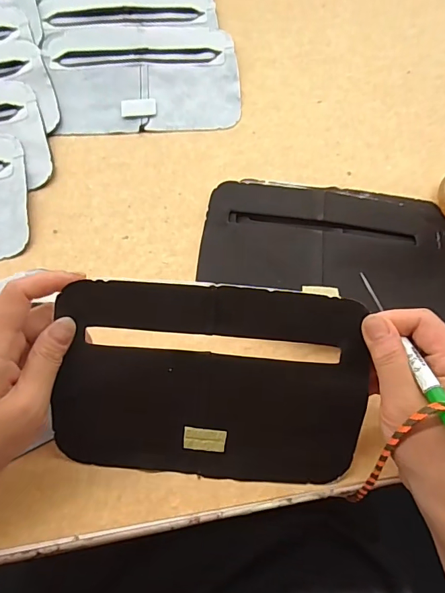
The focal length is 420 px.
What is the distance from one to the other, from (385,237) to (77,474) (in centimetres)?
29.3

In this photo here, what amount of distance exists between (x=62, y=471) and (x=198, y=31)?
0.428 m

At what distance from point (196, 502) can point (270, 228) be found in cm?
21.3

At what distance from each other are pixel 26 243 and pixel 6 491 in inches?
7.32

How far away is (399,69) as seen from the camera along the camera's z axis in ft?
1.421

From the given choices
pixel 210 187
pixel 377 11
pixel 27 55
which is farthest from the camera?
pixel 377 11

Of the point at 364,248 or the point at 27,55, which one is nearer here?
the point at 364,248

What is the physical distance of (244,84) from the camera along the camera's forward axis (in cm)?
41.6

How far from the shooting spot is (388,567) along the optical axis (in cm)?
45.5

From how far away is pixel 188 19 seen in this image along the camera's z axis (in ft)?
1.441

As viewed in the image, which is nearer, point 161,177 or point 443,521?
point 443,521

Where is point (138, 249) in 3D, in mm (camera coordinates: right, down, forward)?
(-70, -39, 349)

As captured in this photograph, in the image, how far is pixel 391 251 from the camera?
0.340 m

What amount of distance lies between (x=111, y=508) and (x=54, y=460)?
5.0 cm

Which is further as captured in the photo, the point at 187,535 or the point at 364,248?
the point at 187,535

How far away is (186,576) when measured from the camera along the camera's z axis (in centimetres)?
39.4

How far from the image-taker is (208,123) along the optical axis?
0.398 meters

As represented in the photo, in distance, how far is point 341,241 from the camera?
1.106ft

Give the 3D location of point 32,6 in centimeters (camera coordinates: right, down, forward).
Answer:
(-19.6, -30.0, 43.3)

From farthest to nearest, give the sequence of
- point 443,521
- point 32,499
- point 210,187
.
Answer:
point 210,187 → point 32,499 → point 443,521

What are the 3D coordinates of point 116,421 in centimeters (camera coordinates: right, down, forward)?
(-6.9, 8.1, 27.2)

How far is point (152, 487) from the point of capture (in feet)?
0.911

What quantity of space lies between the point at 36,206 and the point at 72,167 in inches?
1.94
